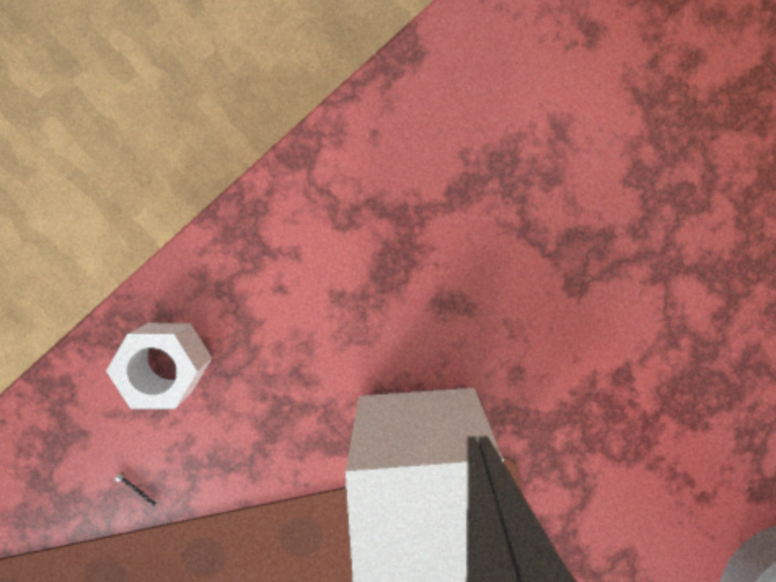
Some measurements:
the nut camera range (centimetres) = 25.3
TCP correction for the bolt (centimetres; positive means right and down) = [-17.3, +8.5]
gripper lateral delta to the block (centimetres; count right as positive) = -2.0
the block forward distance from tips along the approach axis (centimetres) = 4.8
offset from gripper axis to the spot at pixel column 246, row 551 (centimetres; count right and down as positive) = [-11.3, +12.6]
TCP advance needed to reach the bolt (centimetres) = 11.6
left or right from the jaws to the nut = left
